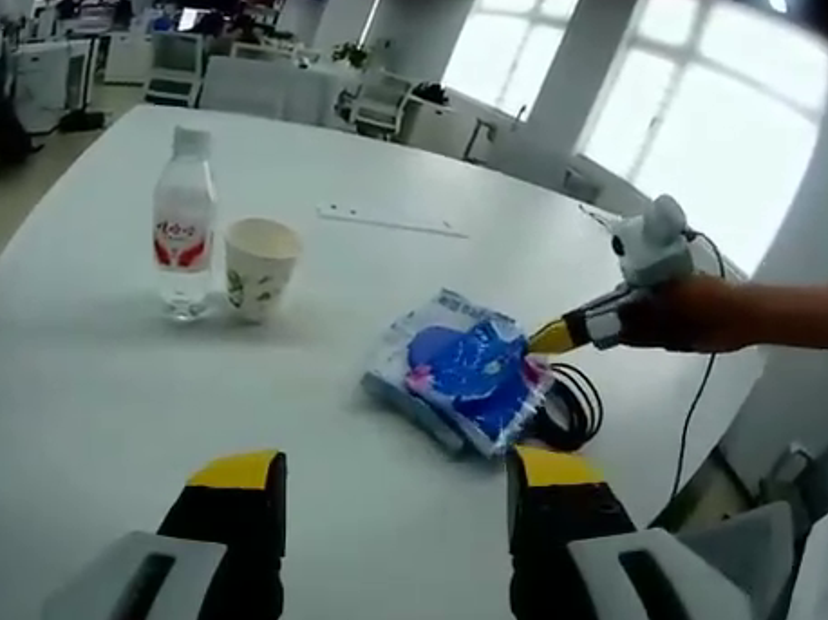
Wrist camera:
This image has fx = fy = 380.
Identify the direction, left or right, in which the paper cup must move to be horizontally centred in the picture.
right
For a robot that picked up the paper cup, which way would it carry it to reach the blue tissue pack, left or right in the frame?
right
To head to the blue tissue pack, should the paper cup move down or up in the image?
down
